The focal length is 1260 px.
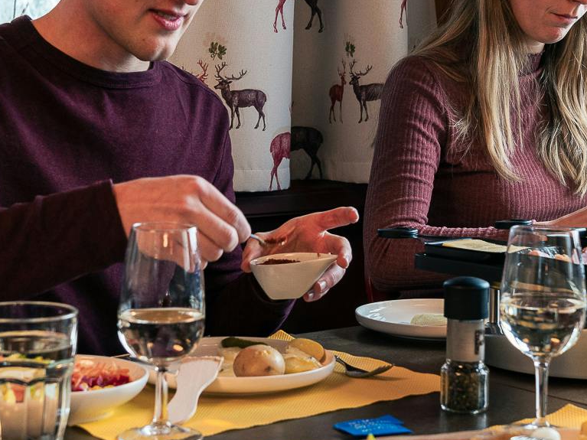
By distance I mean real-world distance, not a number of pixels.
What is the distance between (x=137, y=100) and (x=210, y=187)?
1.96 ft

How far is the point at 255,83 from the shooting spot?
2953mm

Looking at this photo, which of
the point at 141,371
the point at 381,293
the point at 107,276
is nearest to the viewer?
the point at 141,371

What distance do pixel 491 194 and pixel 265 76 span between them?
0.73 m

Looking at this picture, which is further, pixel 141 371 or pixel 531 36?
pixel 531 36

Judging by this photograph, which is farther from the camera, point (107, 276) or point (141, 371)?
point (107, 276)

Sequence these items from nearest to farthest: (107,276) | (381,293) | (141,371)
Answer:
(141,371) < (107,276) < (381,293)

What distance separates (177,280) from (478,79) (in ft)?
4.70

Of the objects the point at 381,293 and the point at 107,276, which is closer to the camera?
the point at 107,276

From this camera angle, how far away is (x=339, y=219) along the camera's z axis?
1.58 metres

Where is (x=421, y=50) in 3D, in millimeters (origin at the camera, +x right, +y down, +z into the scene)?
(261, -346, 2554)

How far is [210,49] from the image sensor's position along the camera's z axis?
2.92 m

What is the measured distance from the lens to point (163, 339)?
1178mm

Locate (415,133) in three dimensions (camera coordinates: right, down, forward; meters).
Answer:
(0.23, -0.17, 2.41)

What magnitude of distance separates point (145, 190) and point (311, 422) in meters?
0.32

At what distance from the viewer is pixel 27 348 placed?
1094 millimetres

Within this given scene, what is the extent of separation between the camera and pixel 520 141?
99.8 inches

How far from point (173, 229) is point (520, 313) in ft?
1.14

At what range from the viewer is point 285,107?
119 inches

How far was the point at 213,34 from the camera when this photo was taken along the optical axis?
2923mm

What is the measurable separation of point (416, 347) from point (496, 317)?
0.40 ft

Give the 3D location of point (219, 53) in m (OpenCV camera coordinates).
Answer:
(-0.17, -0.39, 2.92)

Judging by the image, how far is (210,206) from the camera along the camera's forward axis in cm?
141
